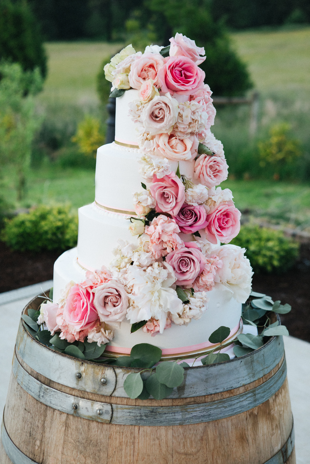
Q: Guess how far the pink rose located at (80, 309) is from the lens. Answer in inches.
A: About 50.1 inches.
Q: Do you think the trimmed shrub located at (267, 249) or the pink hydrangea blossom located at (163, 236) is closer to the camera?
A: Pretty sure it's the pink hydrangea blossom.
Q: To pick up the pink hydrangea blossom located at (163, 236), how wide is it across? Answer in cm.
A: Around 7.9 centimetres across.
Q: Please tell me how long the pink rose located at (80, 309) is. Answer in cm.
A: 9.0 centimetres or so.
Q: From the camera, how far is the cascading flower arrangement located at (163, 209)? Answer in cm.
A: About 128.0 centimetres.
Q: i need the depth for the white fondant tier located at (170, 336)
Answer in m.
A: Looks like 1.314 metres.
